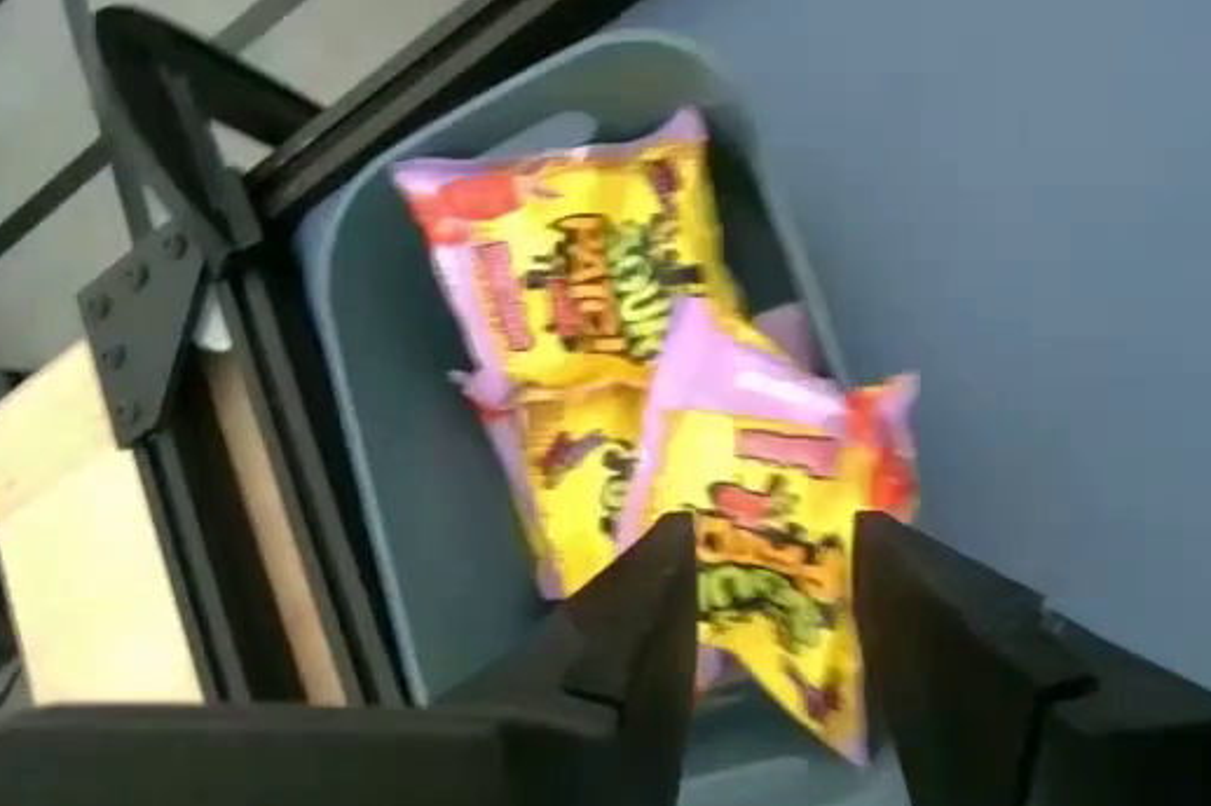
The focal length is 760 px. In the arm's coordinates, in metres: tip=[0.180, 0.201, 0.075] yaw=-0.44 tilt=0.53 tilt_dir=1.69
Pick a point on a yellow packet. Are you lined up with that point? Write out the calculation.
Yellow packet: at (764, 549)
Where the gripper would land: (808, 545)
Offset right in the picture ≈ -0.009 m
Offset up in the picture ≈ -0.001 m
Picture right, in the arm's axes = (cos(yaw), sin(yaw)) = (cos(-0.44), sin(-0.44)) = (0.905, -0.426)
Picture up, in the arm's axes = (-sin(yaw), cos(yaw)) = (0.426, 0.905)
Move = offset right * picture right + offset up * picture up = -0.009 * (0.905, -0.426) + (-0.001) * (0.426, 0.905) = (-0.009, 0.003) m
Target = tip + move = (0.180, 0.201) + (-0.009, 0.003) = (0.171, 0.204) m
Length of the move = sqrt((-0.009)^2 + 0.003^2) = 0.009 m
Lined up (within 0.02 m)? 0.009 < 0.02, so yes
